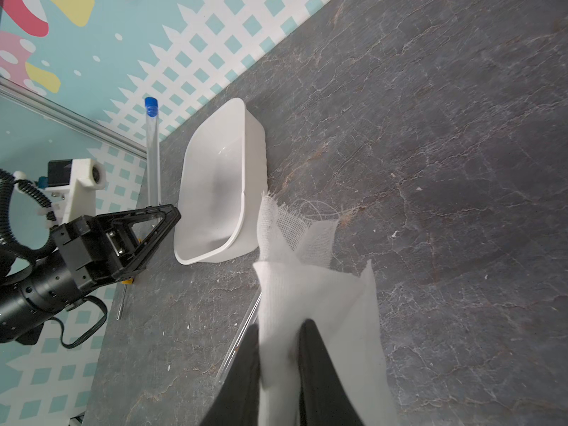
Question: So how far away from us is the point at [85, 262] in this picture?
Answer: Its depth is about 231 mm.

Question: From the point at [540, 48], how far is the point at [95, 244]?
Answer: Around 452 mm, point to point.

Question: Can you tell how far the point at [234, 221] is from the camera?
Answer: Depth: 403 mm.

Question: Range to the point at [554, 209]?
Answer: It's roughly 178 mm from the lens.

